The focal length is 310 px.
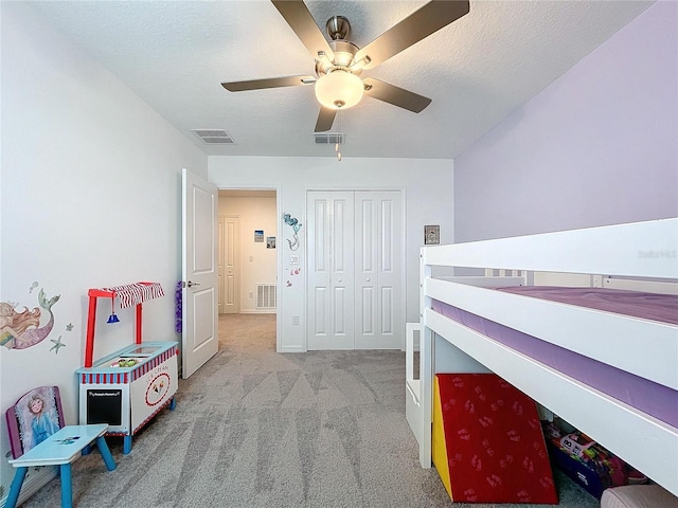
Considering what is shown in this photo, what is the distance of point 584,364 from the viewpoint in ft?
2.31

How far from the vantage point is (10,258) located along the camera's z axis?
141 cm

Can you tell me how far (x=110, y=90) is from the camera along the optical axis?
2.05m

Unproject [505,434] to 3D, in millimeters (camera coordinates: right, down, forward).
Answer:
(832, 901, 1558)

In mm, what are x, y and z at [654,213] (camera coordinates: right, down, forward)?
(1511, -196, 1498)

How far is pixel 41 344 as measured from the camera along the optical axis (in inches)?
61.9

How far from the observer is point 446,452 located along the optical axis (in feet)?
4.98

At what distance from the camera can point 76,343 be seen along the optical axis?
179cm

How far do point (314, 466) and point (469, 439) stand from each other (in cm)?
83

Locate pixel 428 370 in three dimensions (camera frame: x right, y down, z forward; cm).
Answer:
(49, 64, 171)

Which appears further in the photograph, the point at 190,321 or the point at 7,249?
the point at 190,321

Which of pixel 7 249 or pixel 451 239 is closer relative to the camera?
pixel 7 249

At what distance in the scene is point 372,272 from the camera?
3852mm

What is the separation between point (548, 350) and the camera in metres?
0.82

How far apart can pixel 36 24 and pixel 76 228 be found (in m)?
1.00

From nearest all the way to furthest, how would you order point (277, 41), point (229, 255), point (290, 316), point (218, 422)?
point (277, 41) → point (218, 422) → point (290, 316) → point (229, 255)

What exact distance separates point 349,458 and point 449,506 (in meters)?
0.56

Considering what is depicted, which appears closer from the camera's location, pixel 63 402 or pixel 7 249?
pixel 7 249

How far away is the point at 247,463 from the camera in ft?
5.64

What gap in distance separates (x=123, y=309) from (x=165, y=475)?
113 centimetres

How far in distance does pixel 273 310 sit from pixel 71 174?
4671mm

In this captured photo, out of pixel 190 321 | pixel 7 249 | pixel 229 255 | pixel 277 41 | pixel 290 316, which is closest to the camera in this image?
pixel 7 249

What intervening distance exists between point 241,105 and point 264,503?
2.55 metres
